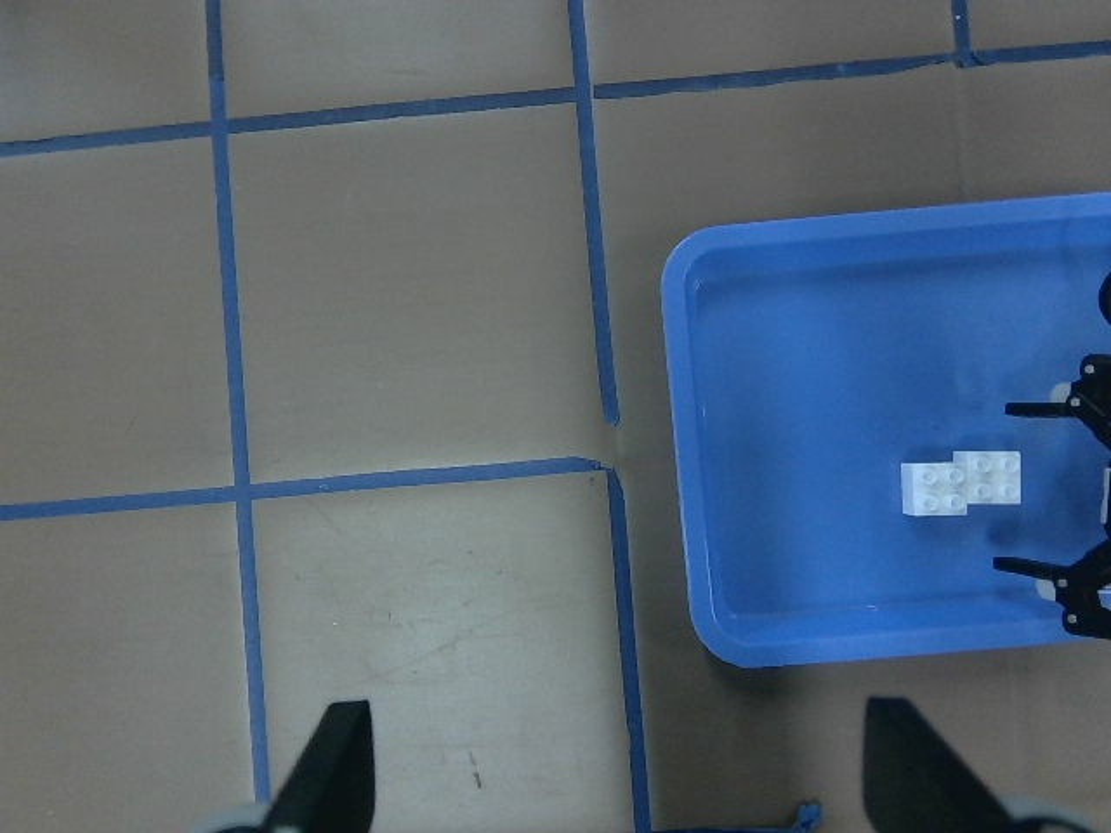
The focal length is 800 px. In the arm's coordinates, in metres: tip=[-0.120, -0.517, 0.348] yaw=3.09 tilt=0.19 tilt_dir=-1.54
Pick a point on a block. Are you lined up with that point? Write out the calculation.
Block: pixel (931, 486)
Going straight down, the gripper lands at: (594, 550)
Error right in the picture ≈ 0.205 m
Error up in the picture ≈ 0.036 m
Picture right, in the arm's axes = (cos(yaw), sin(yaw)) = (cos(3.09), sin(3.09)) = (-0.999, 0.052)
Picture up, in the arm's axes = (-sin(yaw), cos(yaw)) = (-0.052, -0.999)
Move = error right × picture right + error up × picture up = 0.205 × (-0.999, 0.052) + 0.036 × (-0.052, -0.999) = (-0.207, -0.025) m
New position = tip + move = (-0.120, -0.517) + (-0.207, -0.025) = (-0.327, -0.542) m
Distance to move = √((-0.207)² + (-0.025)²) = 0.209 m
Lined up (within 0.02 m)? 0.209 ≥ 0.02, so no
